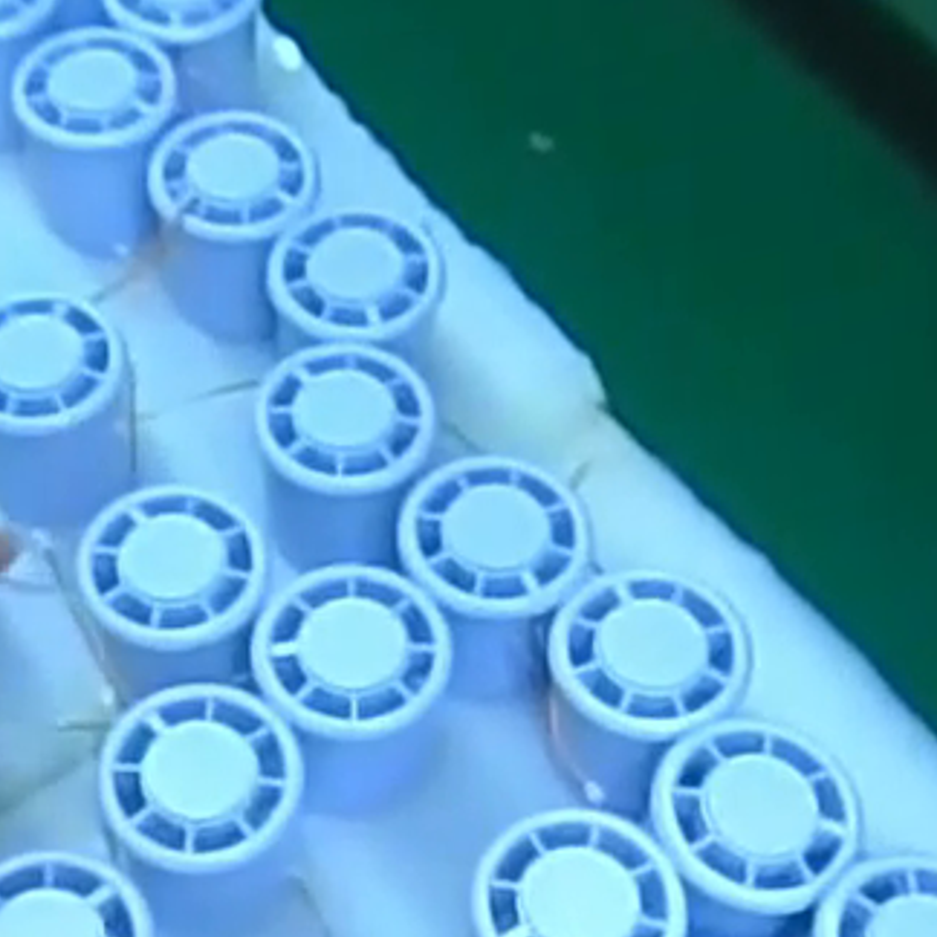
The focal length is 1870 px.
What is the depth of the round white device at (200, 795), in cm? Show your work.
Edges: (200, 684), (200, 934)
Actual span ≈ 7.1 cm
Apparent span = 934 - 684 = 250 px
Distance from the camera = focal length · actual span / apparent span = 1870 · 7.1 / 250 = 53.1 cm
